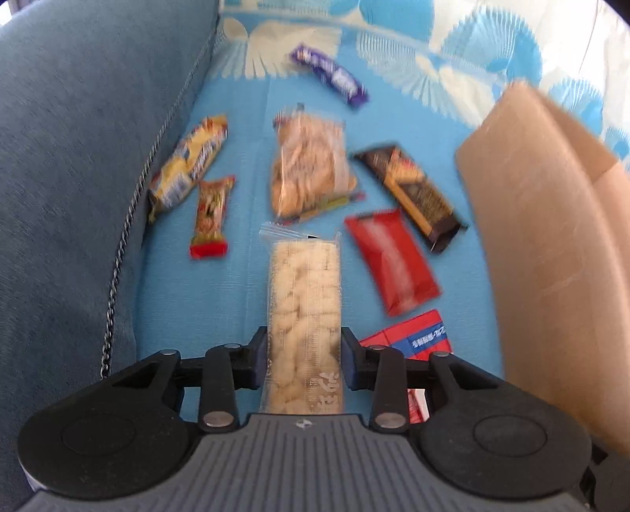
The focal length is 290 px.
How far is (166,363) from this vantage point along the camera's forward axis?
0.081m

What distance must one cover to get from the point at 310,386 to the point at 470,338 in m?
0.158

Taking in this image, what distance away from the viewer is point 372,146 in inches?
9.84

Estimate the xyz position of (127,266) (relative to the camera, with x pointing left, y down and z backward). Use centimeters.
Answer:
(11.2, 0.2, -16.0)

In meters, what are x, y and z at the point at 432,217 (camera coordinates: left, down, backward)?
(-0.105, -0.038, -0.226)

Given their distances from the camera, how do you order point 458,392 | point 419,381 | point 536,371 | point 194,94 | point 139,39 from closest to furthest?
point 458,392 → point 419,381 → point 139,39 → point 536,371 → point 194,94

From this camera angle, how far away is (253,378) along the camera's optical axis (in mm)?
92

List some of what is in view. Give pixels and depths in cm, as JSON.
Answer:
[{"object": "purple bar", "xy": [335, 79], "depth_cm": 28.1}, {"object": "yellow pack", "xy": [189, 161], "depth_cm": 20.9}, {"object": "red pouch", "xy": [393, 261], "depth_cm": 20.6}, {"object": "small red-ended bar", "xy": [210, 217], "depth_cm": 19.5}, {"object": "dark brown bar", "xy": [414, 193], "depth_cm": 23.3}]

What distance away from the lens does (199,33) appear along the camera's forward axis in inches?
8.77

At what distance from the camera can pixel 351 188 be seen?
0.729 ft

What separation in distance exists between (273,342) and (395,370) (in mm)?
66

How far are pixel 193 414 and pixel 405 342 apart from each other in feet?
0.460

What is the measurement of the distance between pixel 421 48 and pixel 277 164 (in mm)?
380

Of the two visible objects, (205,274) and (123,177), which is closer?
(123,177)

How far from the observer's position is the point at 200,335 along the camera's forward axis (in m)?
0.176

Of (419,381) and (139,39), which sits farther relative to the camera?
(139,39)

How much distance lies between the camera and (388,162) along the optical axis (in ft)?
0.796

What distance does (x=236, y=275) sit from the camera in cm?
19.6
